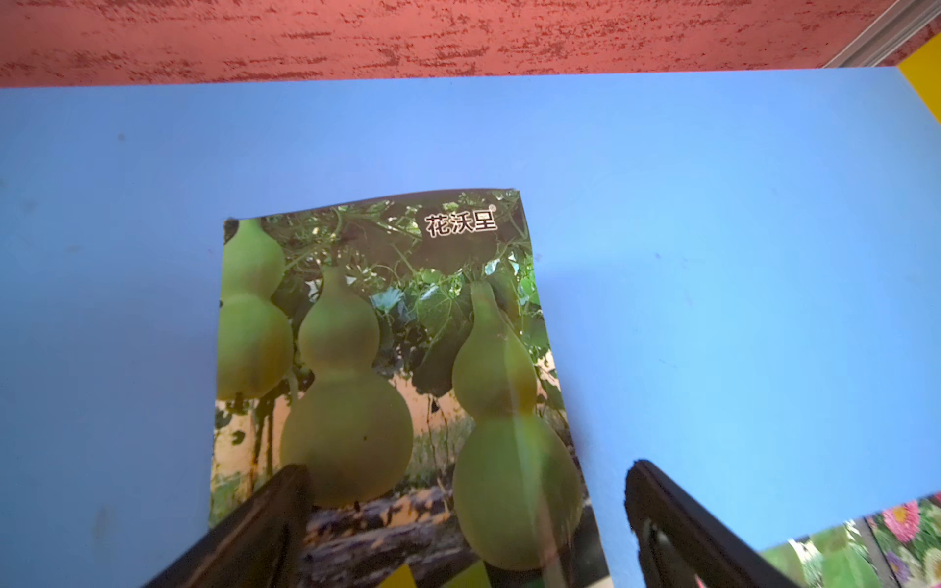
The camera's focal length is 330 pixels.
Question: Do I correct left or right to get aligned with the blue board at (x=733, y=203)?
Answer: Right for the blue board at (x=733, y=203).

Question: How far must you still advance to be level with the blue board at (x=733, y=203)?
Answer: 93 mm more.

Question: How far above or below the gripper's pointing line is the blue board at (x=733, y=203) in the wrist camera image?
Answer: I'd say 53 mm up.

